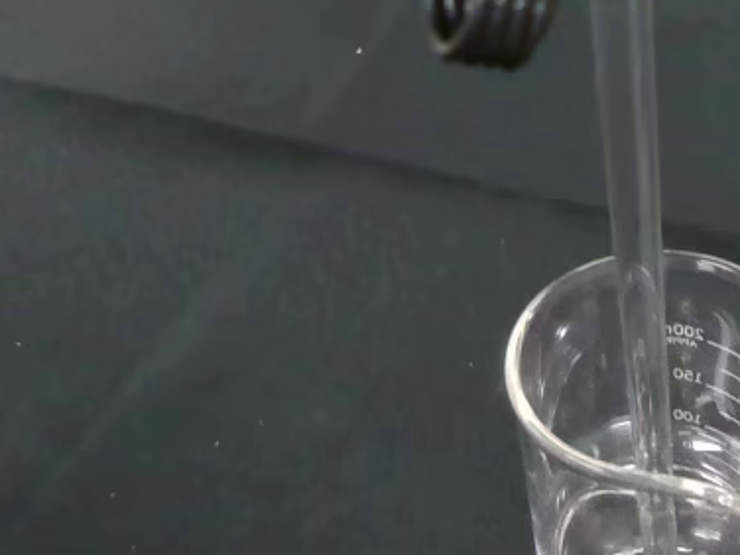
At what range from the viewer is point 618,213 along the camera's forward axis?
0.427 m

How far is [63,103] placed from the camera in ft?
1.807

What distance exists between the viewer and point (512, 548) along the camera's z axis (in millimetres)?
348

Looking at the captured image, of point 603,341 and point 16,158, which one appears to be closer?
point 603,341

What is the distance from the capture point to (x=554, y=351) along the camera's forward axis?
0.945ft

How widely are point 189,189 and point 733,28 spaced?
237 millimetres

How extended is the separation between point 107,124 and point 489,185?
0.585 feet

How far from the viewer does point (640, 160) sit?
45.1 cm

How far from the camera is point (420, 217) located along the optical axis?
456mm

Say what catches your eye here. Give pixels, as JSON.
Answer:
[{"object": "clear glass beaker", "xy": [664, 471]}, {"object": "glass rod", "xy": [630, 296]}]

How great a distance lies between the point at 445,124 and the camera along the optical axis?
19.43 inches

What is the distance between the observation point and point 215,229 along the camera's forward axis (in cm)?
47.1

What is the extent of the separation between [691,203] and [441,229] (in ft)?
0.302

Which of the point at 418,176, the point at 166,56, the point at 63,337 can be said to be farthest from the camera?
the point at 166,56

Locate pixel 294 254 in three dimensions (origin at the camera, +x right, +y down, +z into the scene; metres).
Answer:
(-0.029, -0.009, 0.454)

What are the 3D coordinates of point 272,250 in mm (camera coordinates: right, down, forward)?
(-37, -10, 457)

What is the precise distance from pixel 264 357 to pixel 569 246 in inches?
4.57

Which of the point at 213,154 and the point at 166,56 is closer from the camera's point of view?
the point at 213,154
